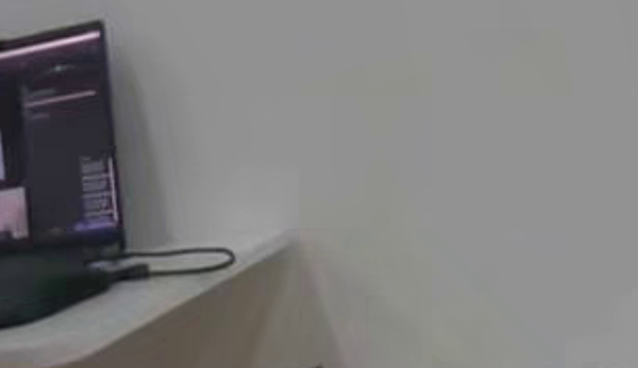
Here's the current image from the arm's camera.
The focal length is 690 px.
Does the surface at (63, 107) lie beyond 0.5 m of the camera? Return a boolean.

true

camera distance: the surface at (449, 348) less than the surface at (82, 221)? Return a boolean.

true

Is it the case that the surface at (123, 46) is closer to the camera than the surface at (601, 342)? Return a boolean.

false

Work out how far the surface at (200, 148) is from the camera's viewpoint. [metres]

0.803 m

For this image, determine the depth of the surface at (1, 223). [metres]

0.872 m

how far is it the surface at (63, 107) to the surface at (1, 223)
[metres]

0.161 m

